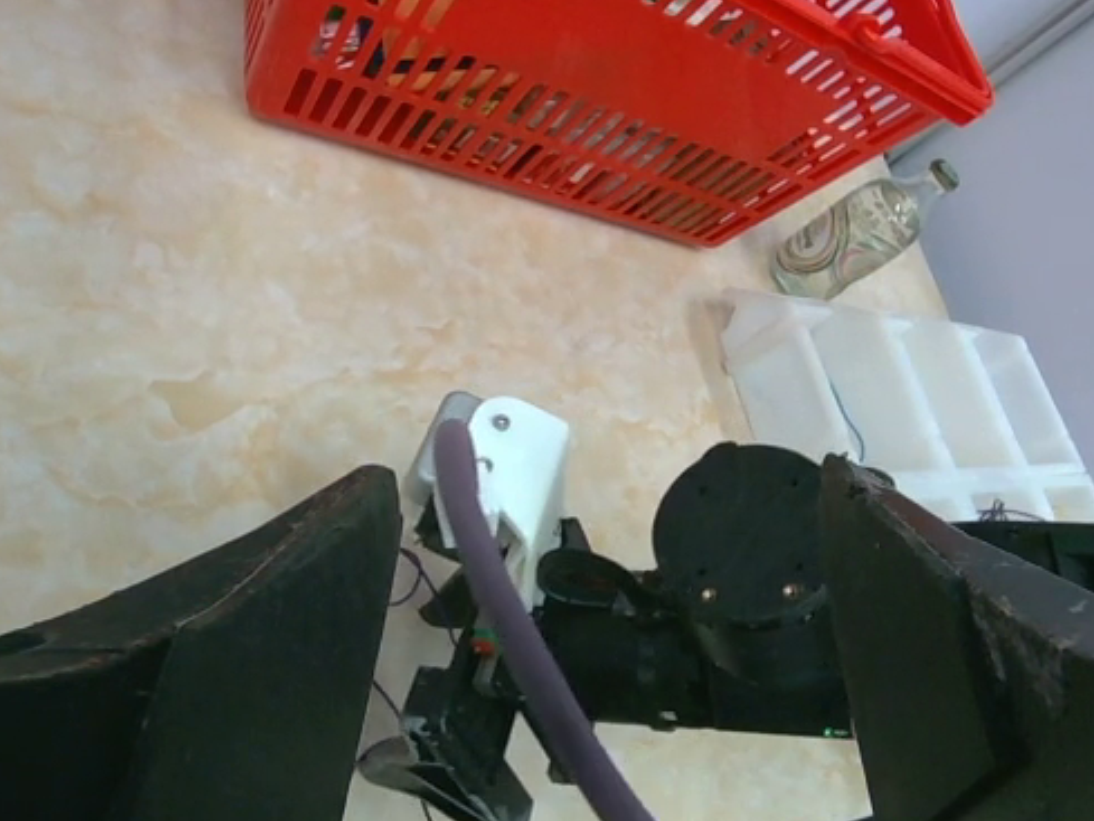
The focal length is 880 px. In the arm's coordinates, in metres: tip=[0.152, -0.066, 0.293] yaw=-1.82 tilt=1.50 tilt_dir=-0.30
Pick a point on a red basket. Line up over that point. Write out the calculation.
Red basket: pixel (511, 23)
Spot straight below the gripper: (178, 759)
Offset right in the image ≈ 0.038 m
Offset up in the image ≈ 0.339 m
Image right, in the arm's axes = (cos(yaw), sin(yaw)) = (cos(-1.82), sin(-1.82)) = (-0.247, -0.969)
Image up, in the arm's axes = (-sin(yaw), cos(yaw)) = (0.969, -0.247)
Move = offset right × image right + offset up × image up = 0.038 × (-0.247, -0.969) + 0.339 × (0.969, -0.247) = (0.319, -0.121) m
New position = tip + move = (0.152, -0.066) + (0.319, -0.121) = (0.471, -0.187) m
Length of the move = √(0.319² + (-0.121)²) = 0.341 m
Already lined up (within 0.02 m)? 0.341 ≥ 0.02, so no
